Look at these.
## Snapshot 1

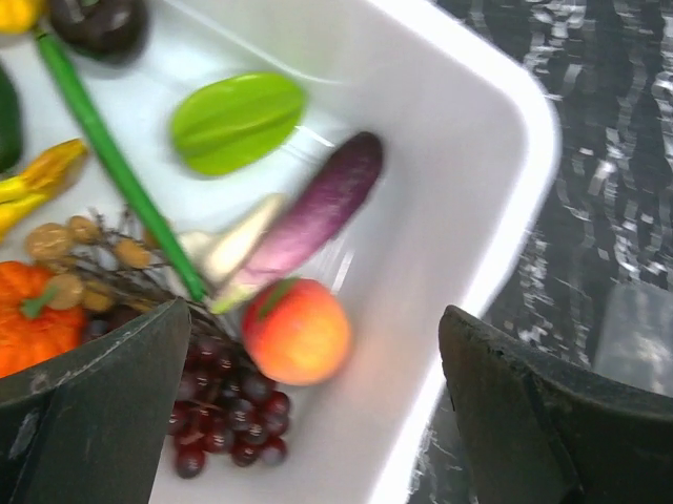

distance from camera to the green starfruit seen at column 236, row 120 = 11.7 in
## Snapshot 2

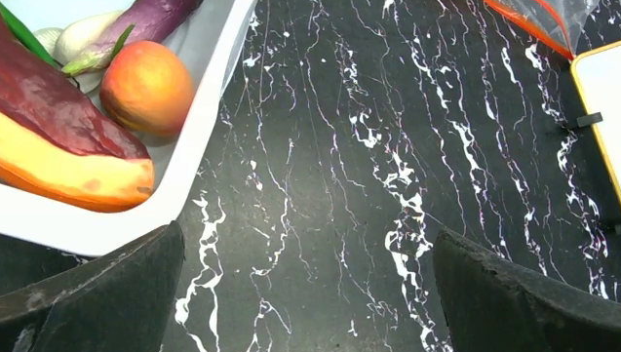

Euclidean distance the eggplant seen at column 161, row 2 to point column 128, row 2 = 2.2 in
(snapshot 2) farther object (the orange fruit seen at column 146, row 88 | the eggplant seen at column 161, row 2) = the eggplant
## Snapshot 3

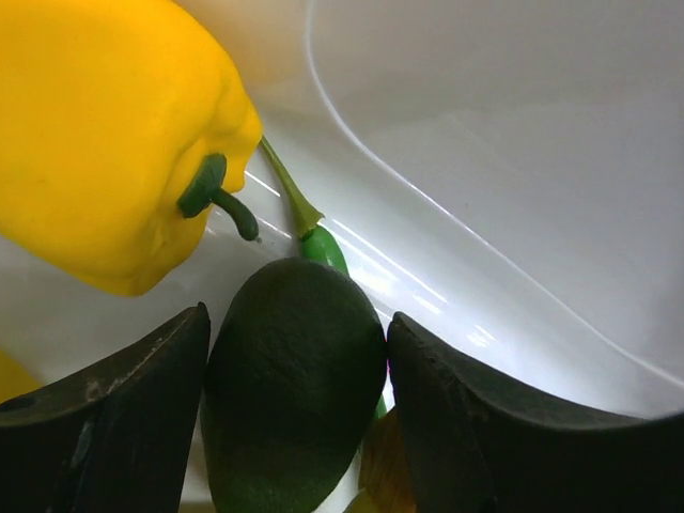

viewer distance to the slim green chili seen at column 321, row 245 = 6.6 in
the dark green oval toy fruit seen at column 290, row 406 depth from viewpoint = 4.6 in
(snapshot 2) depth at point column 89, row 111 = 11.6 in
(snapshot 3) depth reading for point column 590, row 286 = 9.4 in
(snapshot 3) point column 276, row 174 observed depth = 6.5 in
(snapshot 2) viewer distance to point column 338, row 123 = 17.8 in
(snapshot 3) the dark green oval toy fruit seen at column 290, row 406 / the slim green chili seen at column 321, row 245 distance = 2.6 in
